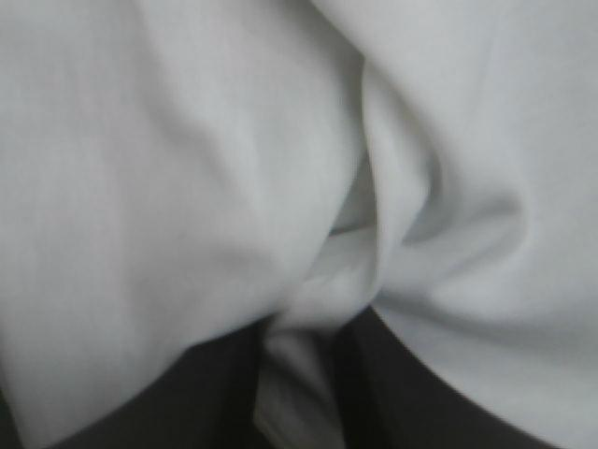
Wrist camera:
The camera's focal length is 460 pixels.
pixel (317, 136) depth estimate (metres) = 0.10
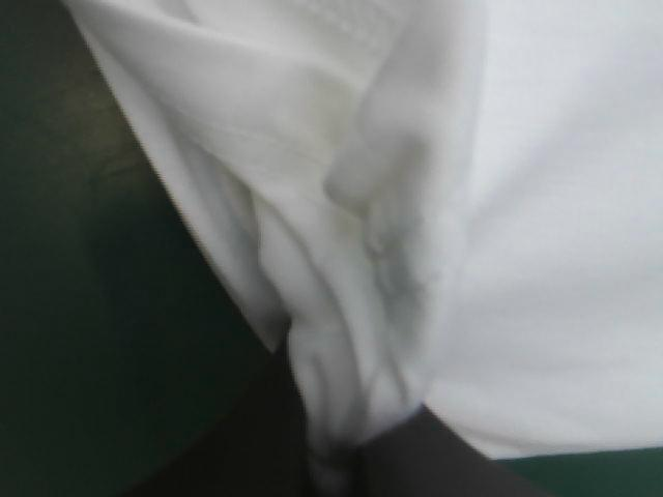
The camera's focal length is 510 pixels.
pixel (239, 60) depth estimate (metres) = 0.09
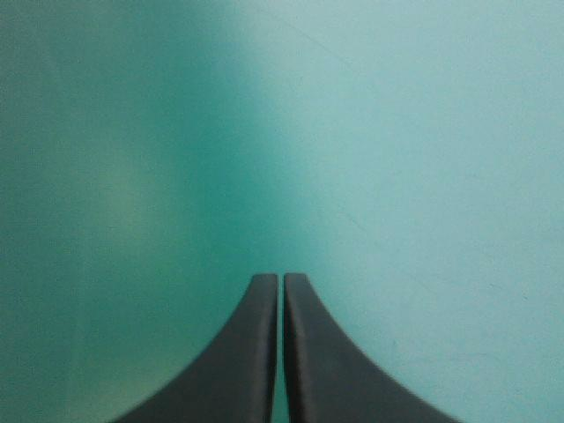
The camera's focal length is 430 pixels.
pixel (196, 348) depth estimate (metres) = 0.29
